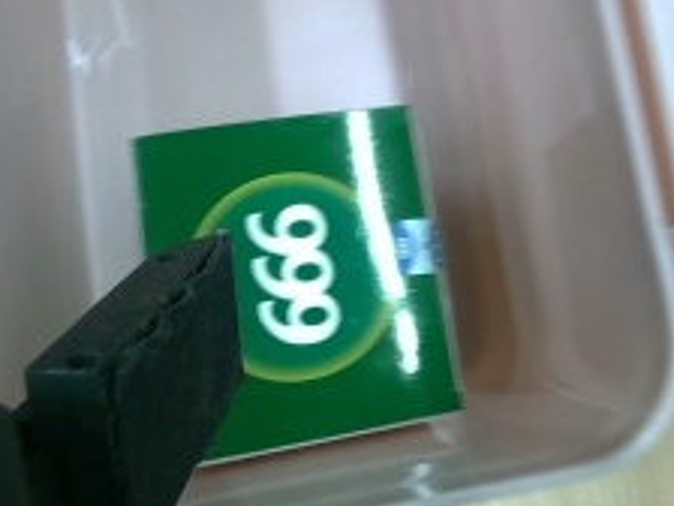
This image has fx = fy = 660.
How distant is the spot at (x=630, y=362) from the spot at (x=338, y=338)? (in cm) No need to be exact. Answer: Approximately 8 cm.
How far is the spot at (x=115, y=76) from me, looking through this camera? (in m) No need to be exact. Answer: Approximately 0.26 m.
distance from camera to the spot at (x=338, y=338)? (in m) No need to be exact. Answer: Approximately 0.18 m.
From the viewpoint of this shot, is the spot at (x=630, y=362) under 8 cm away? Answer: No.
